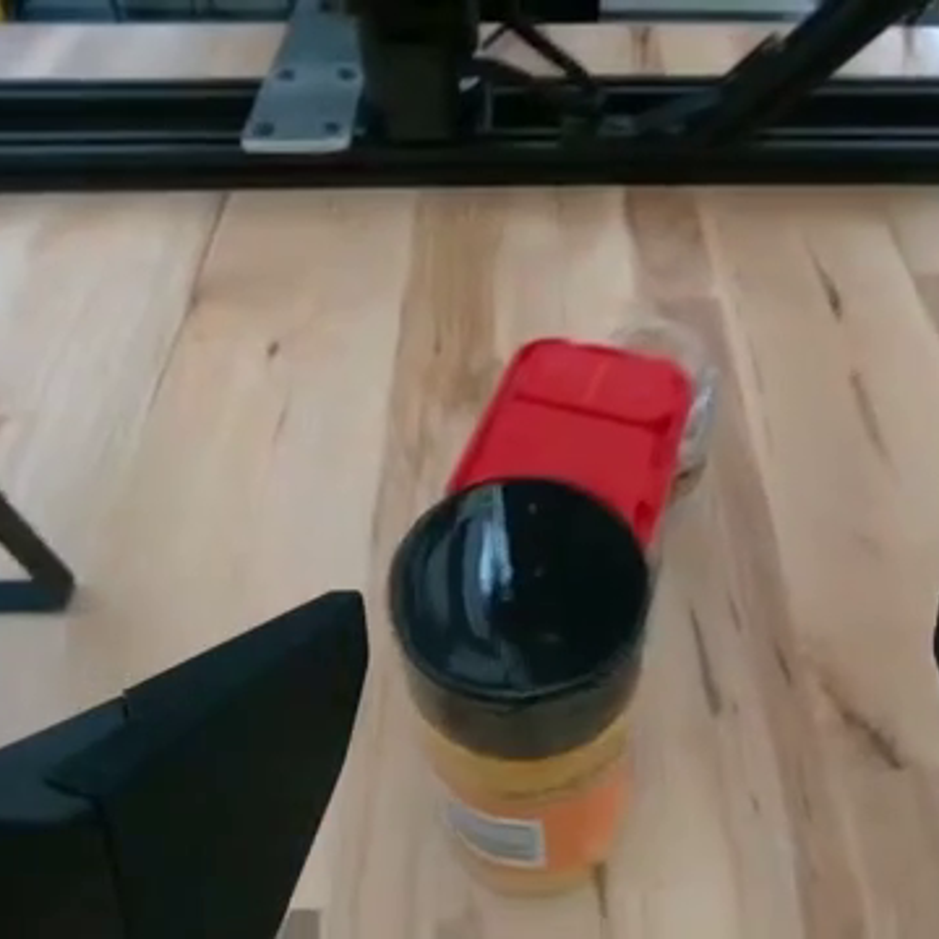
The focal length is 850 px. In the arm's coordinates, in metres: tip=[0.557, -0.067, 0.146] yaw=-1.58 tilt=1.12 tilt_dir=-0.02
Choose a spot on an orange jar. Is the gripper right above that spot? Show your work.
Orange jar: at (525, 684)
Spot straight below the gripper: below the picture
Gap right in the picture ≈ -0.019 m
Gap up in the picture ≈ 0.005 m
Picture right, in the arm's axes = (cos(yaw), sin(yaw)) = (cos(-1.58), sin(-1.58)) = (-0.009, -1.000)
Picture up, in the arm's axes = (-sin(yaw), cos(yaw)) = (1.000, -0.009)
Move = gap right × picture right + gap up × picture up = -0.019 × (-0.009, -1.000) + 0.005 × (1.000, -0.009) = (0.005, 0.019) m
Target = tip + move = (0.557, -0.067) + (0.005, 0.019) = (0.562, -0.048) m
Length of the move = √(0.005² + 0.019²) = 0.01965 m
Lined up (within 0.02 m)? 0.01965 < 0.02, so yes
